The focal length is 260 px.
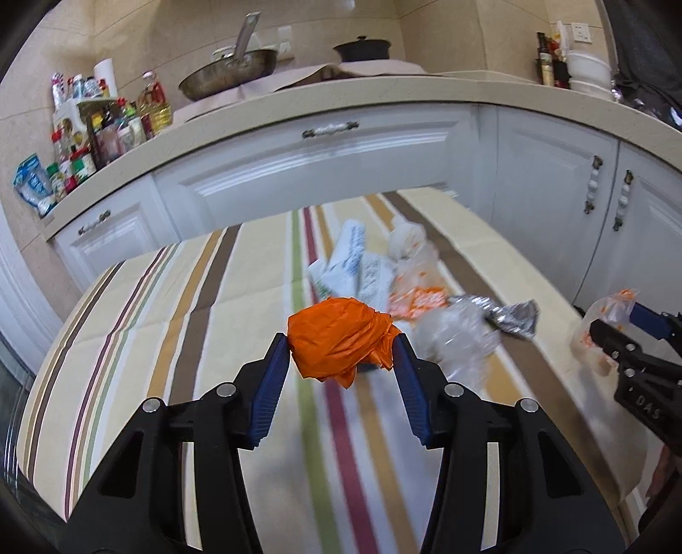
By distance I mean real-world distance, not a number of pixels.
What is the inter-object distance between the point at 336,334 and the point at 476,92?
27.40 inches

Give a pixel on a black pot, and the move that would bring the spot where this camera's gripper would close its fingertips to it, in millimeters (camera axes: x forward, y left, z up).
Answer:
(362, 49), offset (444, -63, 717)

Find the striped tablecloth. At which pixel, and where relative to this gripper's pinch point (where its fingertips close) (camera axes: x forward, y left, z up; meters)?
(170,307), offset (0.155, 0.221, -0.007)

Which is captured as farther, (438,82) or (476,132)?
(476,132)

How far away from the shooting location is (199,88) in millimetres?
501

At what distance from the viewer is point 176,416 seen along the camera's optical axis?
0.203ft

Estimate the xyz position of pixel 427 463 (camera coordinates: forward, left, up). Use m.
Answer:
(0.122, -0.051, -0.113)

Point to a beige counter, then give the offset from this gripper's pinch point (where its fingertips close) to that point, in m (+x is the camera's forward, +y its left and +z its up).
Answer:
(383, 98), offset (0.325, -0.087, 0.404)

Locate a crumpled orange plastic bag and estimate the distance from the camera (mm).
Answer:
(336,338), 106 mm

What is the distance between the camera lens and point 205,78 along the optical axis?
0.475m

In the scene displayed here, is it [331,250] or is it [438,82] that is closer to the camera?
[331,250]

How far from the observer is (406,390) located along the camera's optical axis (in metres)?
0.091

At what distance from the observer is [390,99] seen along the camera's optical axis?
46.1 centimetres

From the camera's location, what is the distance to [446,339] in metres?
0.155

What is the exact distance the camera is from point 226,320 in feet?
0.824

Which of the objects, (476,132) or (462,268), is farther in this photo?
(476,132)

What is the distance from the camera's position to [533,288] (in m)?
0.212

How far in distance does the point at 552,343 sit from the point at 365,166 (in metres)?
0.511

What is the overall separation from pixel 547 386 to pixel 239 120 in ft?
1.905

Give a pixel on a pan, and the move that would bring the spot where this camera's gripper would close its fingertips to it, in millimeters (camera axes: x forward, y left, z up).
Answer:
(230, 72), offset (348, 287, 555)

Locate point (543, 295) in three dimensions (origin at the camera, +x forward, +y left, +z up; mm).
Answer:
(202, -197, -20)

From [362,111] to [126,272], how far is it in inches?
23.19

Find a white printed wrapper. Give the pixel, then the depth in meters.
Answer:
[345, 264], 0.254 meters
